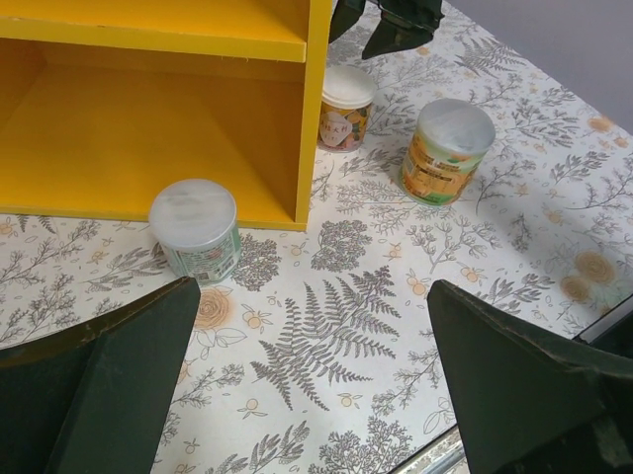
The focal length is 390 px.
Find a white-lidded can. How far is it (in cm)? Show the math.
Position in the image: (194, 211)
Endpoints: (188, 180), (201, 284)
Span in the image = sqrt((201 - 188)^2 + (284 - 180)^2) = 105 px
Physical span ≈ 9.0 cm
Distance from the camera = focal length * physical span / span in the image = 390 * 9.0 / 105 = 33.4 cm
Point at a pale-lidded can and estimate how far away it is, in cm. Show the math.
Position in the image: (453, 135)
Endpoints: (430, 203), (465, 101)
Span in the image = sqrt((465 - 430)^2 + (203 - 101)^2) = 108 px
Physical span ≈ 10.7 cm
Distance from the camera = focal length * physical span / span in the image = 390 * 10.7 / 108 = 38.6 cm
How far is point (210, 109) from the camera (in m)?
0.459
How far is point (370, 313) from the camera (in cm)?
34.5
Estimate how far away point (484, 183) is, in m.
0.448
